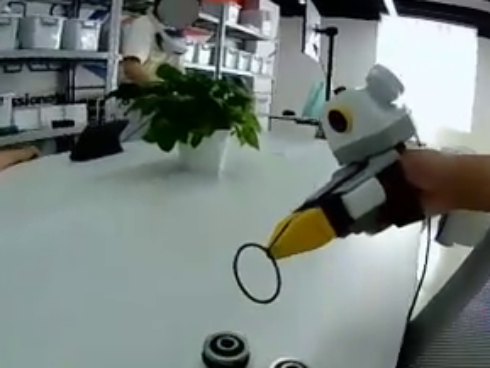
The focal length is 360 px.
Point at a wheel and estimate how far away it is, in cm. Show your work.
Pixel: (224, 350)
Edge pixels: (202, 354), (250, 354)
Apparent size = 250 − 202 = 48 px
Actual size ≈ 4.1 cm
Depth = focal length × actual size / apparent size = 360 × 4.1 / 48 = 30.7 cm
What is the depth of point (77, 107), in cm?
246.8
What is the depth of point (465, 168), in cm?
29.7
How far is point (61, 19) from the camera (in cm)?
188.3
